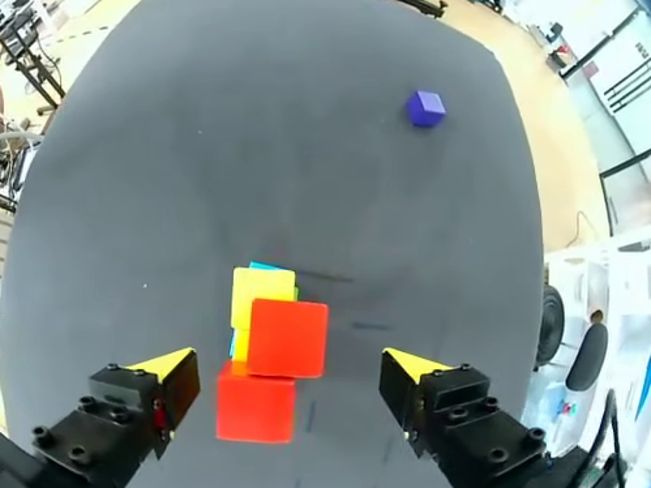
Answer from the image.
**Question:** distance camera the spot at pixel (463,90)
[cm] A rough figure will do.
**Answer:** Approx. 32 cm.

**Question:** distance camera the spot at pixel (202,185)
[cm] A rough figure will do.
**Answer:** Approx. 22 cm.

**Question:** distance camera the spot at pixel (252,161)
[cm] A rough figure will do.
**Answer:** Approx. 23 cm.

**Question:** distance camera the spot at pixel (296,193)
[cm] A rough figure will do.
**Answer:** Approx. 24 cm.

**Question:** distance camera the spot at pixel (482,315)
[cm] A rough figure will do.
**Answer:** Approx. 25 cm.

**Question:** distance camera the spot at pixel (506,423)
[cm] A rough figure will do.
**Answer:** Approx. 5 cm.

